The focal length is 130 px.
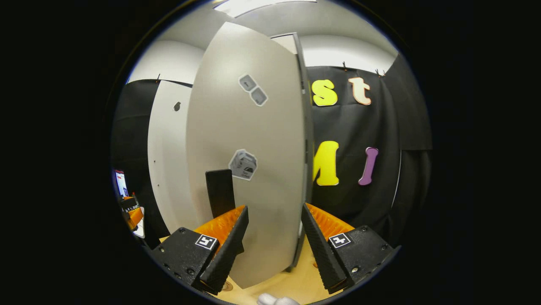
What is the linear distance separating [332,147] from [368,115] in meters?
0.36

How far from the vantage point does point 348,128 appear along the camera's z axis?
59.8cm

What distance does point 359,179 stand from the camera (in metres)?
0.61

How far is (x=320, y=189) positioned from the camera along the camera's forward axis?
27.82 inches

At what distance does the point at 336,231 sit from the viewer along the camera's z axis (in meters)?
0.08

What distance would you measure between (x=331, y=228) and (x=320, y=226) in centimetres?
1.2

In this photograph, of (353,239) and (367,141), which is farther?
(367,141)

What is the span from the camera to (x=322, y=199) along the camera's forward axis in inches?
27.85

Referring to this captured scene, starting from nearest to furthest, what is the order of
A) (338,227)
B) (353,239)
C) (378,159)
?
1. (353,239)
2. (338,227)
3. (378,159)

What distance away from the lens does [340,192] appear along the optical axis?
663 millimetres

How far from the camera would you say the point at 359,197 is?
24.18 inches

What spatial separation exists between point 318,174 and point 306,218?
62.2 cm

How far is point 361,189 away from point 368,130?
1.321 feet

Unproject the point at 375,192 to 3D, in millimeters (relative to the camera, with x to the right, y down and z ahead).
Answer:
(671, 219, 564)

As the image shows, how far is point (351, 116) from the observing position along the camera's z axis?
1.892ft

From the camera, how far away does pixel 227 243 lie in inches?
2.86

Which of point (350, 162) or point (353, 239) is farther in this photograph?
point (350, 162)

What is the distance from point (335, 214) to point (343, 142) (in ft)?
1.66

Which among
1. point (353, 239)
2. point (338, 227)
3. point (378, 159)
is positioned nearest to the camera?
point (353, 239)

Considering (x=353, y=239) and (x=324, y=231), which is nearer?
(x=353, y=239)

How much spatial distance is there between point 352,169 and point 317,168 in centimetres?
21.7

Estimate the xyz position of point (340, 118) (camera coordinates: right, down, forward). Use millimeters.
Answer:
(396, -287, 608)

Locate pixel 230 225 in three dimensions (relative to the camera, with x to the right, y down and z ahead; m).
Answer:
(-0.038, 0.068, 0.102)
